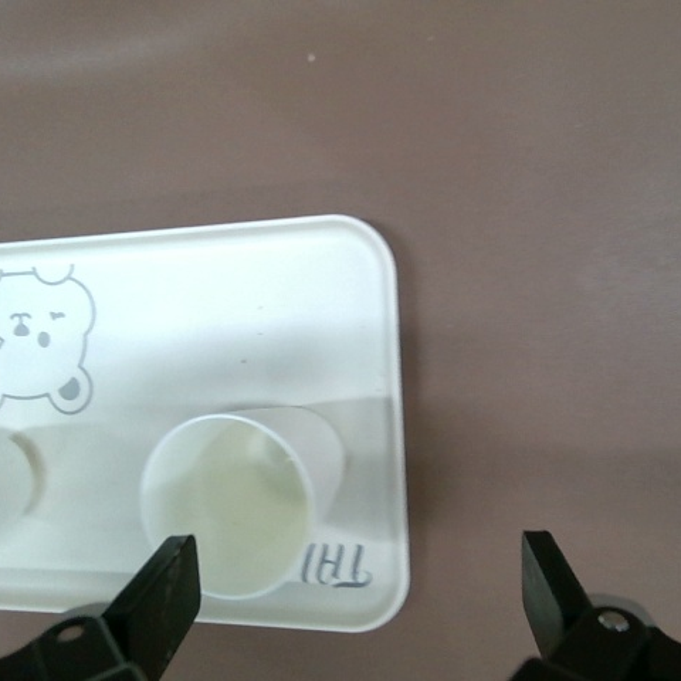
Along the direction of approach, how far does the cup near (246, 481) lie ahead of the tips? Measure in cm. about 14.3 cm
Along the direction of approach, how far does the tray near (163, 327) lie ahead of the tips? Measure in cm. about 15.8 cm
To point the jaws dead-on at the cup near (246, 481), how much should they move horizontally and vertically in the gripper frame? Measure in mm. 73 mm left, 35 mm down
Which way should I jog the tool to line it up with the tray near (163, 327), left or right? left
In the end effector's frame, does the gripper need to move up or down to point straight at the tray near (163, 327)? up
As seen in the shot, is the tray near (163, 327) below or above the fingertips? above
